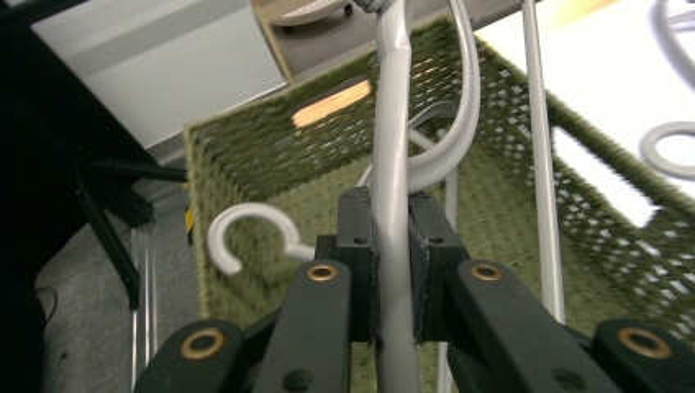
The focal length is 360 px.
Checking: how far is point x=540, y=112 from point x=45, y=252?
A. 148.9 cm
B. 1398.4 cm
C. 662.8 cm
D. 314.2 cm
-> A
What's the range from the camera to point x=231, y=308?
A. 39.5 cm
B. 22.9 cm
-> B
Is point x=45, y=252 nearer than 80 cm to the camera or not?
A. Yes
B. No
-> B
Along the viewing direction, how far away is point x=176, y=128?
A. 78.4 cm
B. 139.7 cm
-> B
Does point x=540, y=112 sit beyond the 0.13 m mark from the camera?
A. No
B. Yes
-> B
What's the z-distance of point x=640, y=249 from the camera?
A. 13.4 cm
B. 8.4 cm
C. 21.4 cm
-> C
